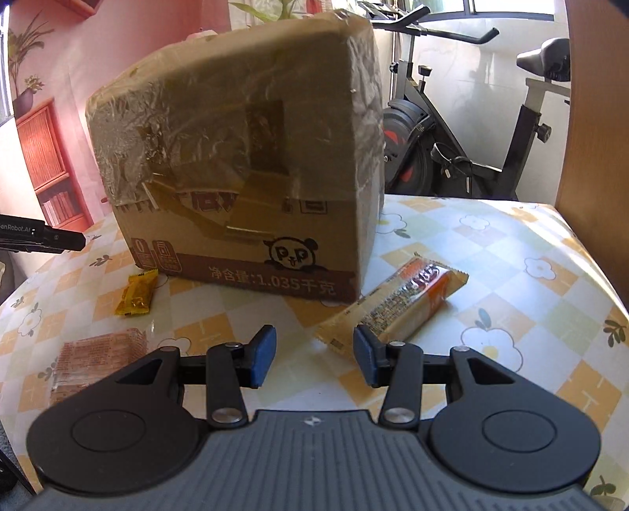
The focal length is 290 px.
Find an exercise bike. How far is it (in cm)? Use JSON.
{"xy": [410, 147], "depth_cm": 106.2}
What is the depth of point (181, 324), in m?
0.252
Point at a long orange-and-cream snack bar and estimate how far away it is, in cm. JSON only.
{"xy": [397, 307], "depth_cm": 19.9}
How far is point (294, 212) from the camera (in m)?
0.211
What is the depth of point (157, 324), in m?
0.254
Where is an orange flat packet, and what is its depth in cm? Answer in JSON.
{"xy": [98, 358], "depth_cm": 16.2}
